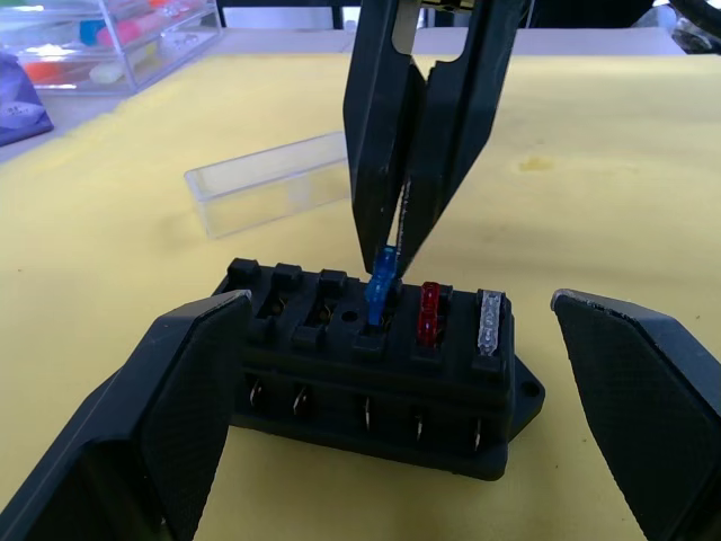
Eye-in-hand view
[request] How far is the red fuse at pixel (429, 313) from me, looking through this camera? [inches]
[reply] 4.7 in.
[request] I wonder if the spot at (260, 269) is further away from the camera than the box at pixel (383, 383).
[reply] Yes.
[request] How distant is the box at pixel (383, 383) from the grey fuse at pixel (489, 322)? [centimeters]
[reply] 3.2 cm.
